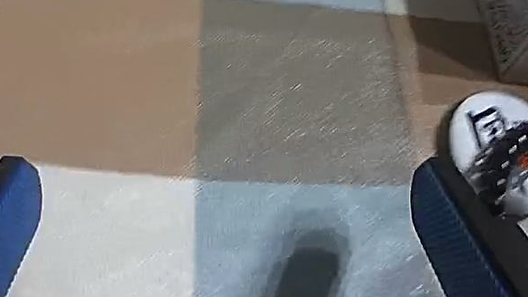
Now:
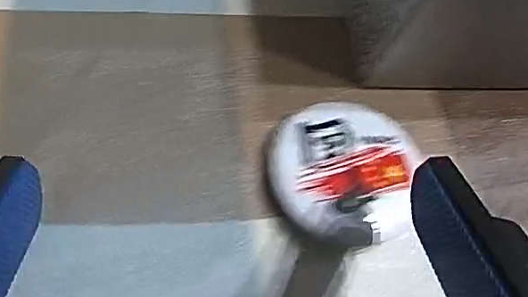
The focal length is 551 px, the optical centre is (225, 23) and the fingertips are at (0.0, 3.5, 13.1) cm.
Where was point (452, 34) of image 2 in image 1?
out of view
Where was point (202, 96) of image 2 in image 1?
[377, 80]
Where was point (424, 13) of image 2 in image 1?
out of view
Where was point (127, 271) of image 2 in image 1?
[315, 227]
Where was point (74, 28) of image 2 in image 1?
[260, 14]
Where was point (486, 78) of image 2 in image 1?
out of view
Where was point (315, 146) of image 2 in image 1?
[482, 130]
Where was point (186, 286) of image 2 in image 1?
[354, 243]
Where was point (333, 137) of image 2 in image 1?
[493, 123]
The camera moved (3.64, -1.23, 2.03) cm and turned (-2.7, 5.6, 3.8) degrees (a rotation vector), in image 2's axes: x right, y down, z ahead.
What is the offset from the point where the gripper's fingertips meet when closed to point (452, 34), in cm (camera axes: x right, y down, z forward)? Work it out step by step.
In image 1: out of view, so can't triangulate
Estimated depth ≈ 13.9 cm
Right of the camera ≈ 6.1 cm
Down from the camera ≈ 0.3 cm
Offset = (right, down, depth) − fingertips = (6.1, 0.3, 13.9) − (0.0, 3.5, 13.1) = (6.1, -3.2, 0.8) cm
Is that point where the fingertips would close? no
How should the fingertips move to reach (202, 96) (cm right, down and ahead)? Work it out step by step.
In image 1: (377, 80)
Lens distortion: small
Without the rotation = (377, 80) rotated by (2.7, -5.6, -3.8) degrees = (322, 45)
Shift in x = 322 − 202 = 120 px
Pixels from centre = 322 − 225 = 97 px
Depth = (focal length × move right − pixels from centre × move ahead) / shift = (551 × 3.64 − 97 × 2.03) / 120 = (2005.64 − 196.91) / 120 = 1808.73 / 120 = 15.1 cm
Right of the camera = (x − centre x) × depth / focal length = (202 − 225) × 15.1 / 551 = -0.6 cm
Down from the camera = (y − centre y) × depth / focal length = (96 − 23) × 15.1 / 551 = 2.0 cm
Offset = (right, down, depth) − fingertips = (-0.6, 2.0, 15.1) − (0.0, 3.5, 13.1) = (-0.6, -1.5, 2.0) cm
Is that point where the fingertips would close? no
